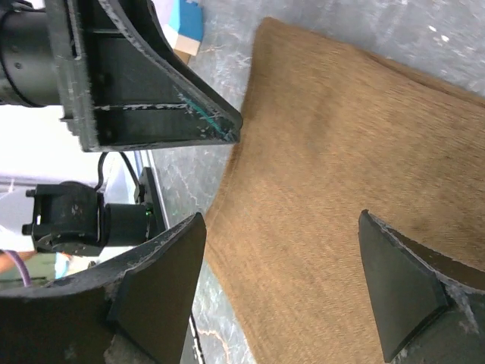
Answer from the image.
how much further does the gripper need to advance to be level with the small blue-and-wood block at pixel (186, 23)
338 millimetres

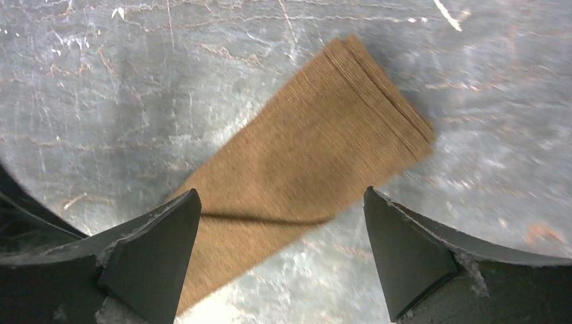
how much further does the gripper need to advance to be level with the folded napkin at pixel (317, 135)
58 millimetres

